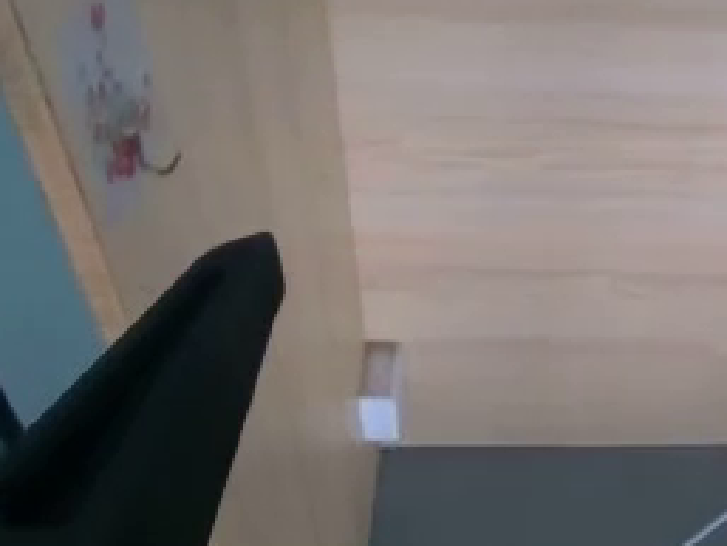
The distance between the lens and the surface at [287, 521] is 27.3 inches.
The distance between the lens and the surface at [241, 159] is 22.4 inches.
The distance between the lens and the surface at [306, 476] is 30.1 inches.
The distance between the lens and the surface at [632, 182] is 35.2 inches.
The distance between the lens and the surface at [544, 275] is 39.1 inches.
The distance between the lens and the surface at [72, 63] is 14.1 inches.
